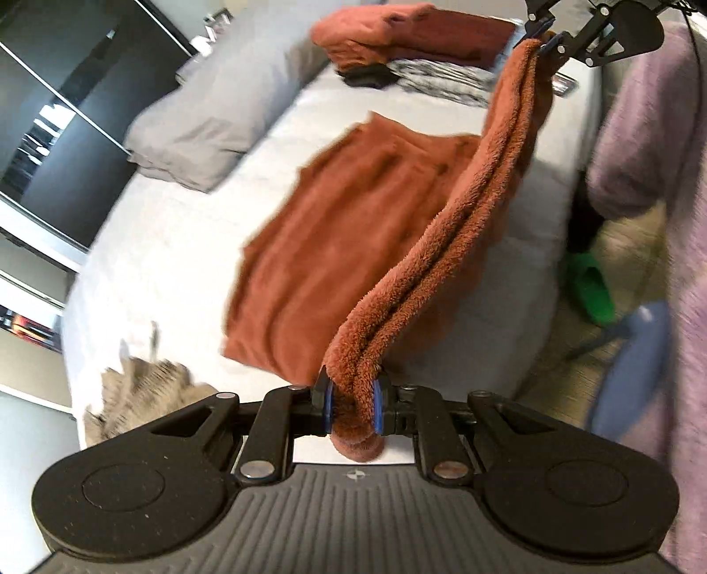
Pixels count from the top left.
The photo places the white bed at column 176, row 247 at a depth of 73.1 centimetres.
The photo places the rust-orange fleece garment at column 354, row 239 at a depth of 46.0 centimetres.
The photo places the grey pillow at column 212, row 119 at a depth of 74.6 centimetres.
The photo places the blue stool at column 631, row 375 at a depth of 28.2 centimetres.
The photo places the green slipper at column 592, row 287 at a depth of 65.2 centimetres.
The photo places point column 469, row 69 at a depth of 44.9 centimetres.
The distance between the camera and the crumpled striped garment at column 141, row 388 comes out to 50.0 centimetres.
The photo places point column 361, row 82 at a depth of 65.3 centimetres.
